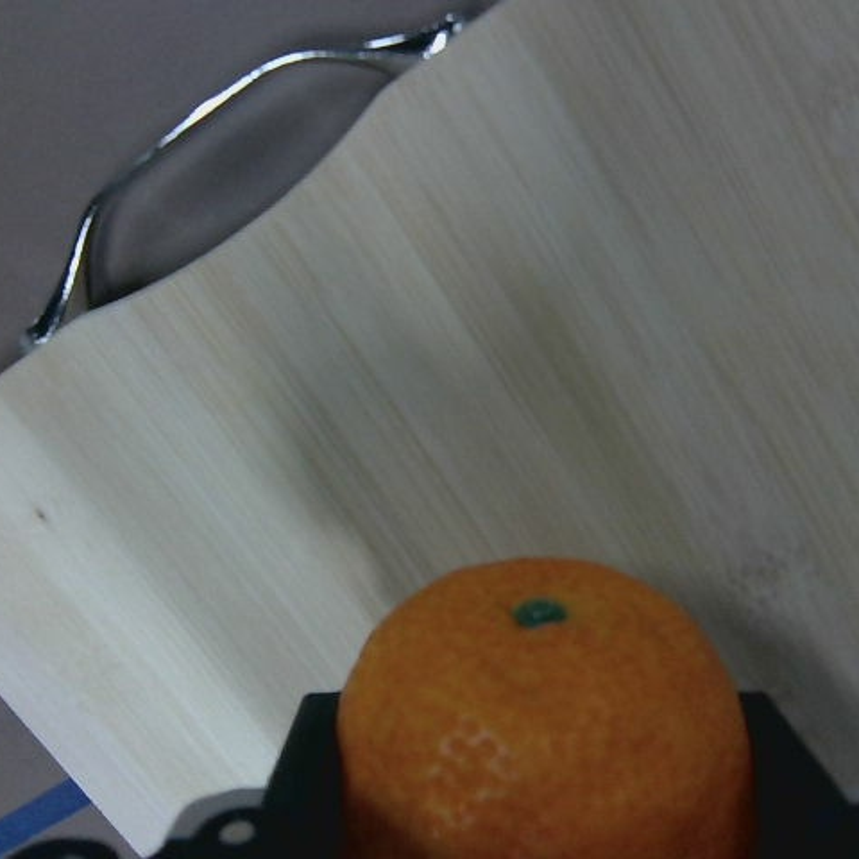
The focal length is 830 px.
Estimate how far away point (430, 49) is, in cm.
16.8
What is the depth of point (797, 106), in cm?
15.5
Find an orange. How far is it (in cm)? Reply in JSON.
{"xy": [539, 707], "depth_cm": 11.6}
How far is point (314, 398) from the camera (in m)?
0.182
